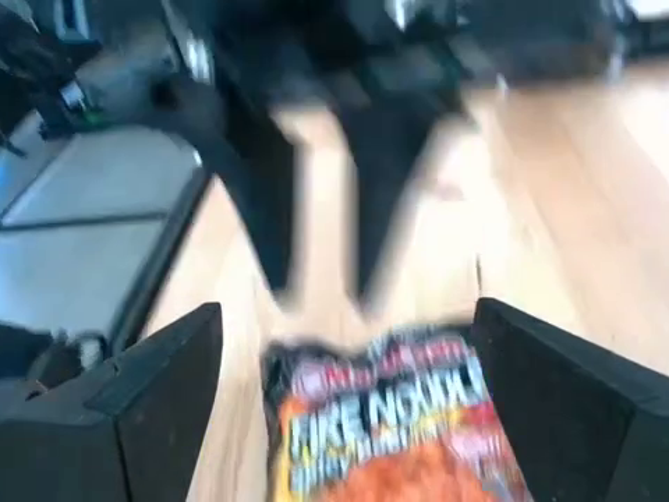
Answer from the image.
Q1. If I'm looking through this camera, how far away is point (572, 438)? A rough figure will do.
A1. 78 mm.

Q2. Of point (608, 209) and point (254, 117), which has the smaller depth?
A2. Point (254, 117).

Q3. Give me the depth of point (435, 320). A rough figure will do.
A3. 282 mm.

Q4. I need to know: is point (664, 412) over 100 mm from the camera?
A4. No.

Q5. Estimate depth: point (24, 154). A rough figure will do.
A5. 2387 mm.

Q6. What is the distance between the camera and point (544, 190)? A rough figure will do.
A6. 357 mm.

